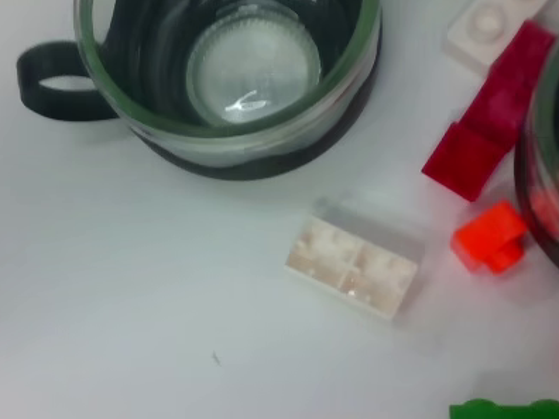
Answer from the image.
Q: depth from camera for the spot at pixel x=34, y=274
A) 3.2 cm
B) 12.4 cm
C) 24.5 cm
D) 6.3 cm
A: C
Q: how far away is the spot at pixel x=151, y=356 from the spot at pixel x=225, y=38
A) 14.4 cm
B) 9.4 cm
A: B
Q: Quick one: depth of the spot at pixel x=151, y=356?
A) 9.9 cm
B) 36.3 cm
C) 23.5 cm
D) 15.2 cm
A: C
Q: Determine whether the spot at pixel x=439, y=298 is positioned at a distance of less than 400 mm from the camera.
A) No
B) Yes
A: B
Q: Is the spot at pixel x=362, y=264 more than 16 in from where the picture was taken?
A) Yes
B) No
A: B
